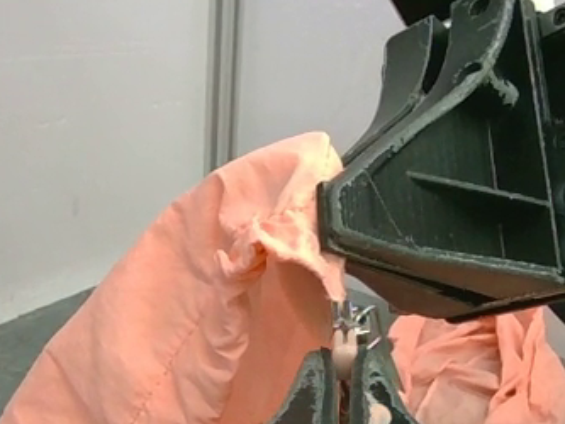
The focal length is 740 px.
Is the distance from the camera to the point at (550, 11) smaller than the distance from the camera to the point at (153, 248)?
Nope
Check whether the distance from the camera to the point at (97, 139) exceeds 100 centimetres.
Nope
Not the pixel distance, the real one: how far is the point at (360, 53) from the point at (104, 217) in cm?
33.2 centimetres
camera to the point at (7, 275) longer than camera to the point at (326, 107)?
Nope
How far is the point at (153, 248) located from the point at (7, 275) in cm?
60.7 centimetres
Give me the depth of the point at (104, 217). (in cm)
82.3 centimetres
